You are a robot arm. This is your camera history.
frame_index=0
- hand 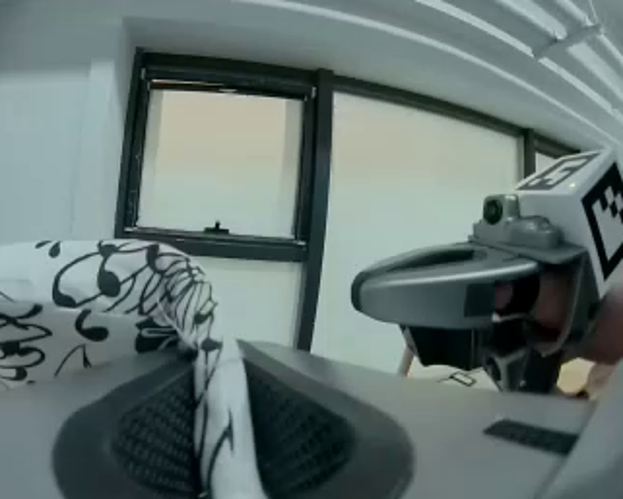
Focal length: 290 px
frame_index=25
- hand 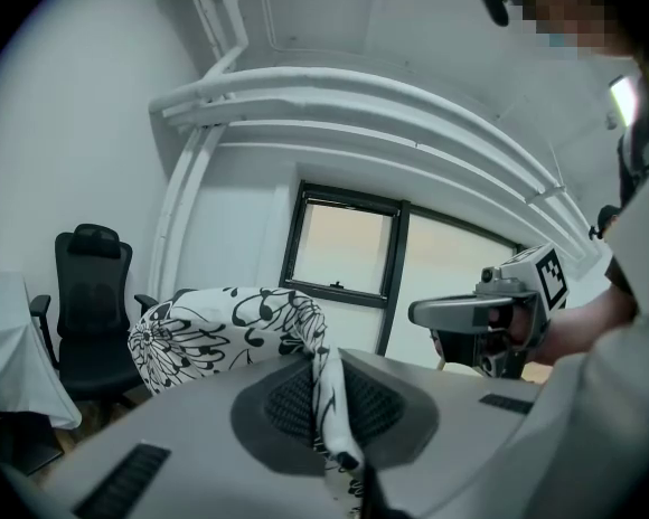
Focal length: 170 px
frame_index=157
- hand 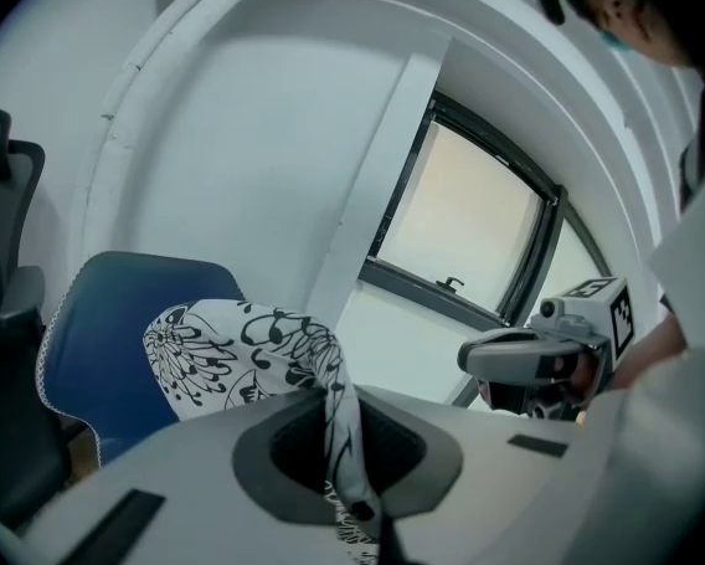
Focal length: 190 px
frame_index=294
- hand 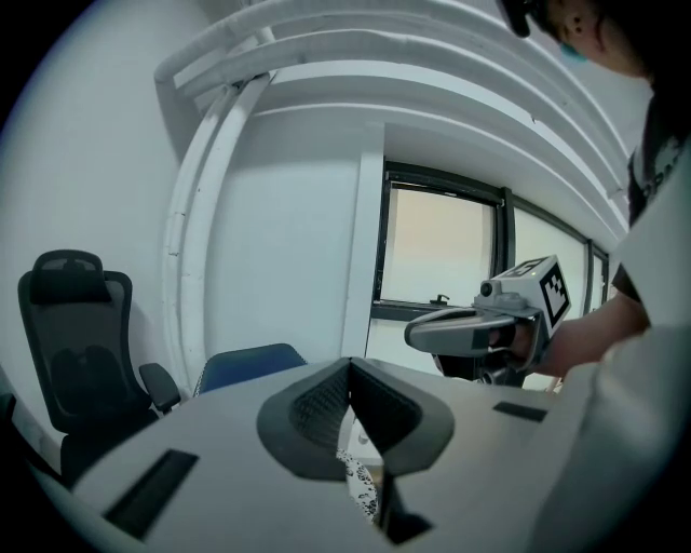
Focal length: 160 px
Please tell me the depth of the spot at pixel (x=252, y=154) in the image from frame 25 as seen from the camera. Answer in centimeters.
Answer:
82.6cm
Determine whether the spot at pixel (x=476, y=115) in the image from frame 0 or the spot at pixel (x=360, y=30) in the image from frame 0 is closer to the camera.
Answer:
the spot at pixel (x=360, y=30) in the image from frame 0
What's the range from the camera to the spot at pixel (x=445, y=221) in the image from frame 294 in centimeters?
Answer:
66.3cm
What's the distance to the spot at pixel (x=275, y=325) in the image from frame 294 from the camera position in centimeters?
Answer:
53.9cm
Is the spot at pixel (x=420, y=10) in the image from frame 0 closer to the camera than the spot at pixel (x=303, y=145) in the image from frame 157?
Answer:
nope
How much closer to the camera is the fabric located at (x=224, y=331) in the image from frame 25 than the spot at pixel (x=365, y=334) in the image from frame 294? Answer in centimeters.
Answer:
40.1cm
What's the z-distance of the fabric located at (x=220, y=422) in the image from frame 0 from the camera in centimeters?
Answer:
8.8cm
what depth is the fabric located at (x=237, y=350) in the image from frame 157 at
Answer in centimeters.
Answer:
9.9cm
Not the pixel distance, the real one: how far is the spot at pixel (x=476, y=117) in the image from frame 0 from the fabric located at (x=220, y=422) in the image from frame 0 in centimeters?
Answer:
139.6cm
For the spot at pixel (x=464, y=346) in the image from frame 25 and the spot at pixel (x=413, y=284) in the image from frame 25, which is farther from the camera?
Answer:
the spot at pixel (x=413, y=284) in the image from frame 25
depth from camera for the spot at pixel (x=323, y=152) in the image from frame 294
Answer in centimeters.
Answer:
51.1cm
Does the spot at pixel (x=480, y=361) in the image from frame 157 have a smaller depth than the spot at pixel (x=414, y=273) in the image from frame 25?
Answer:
yep
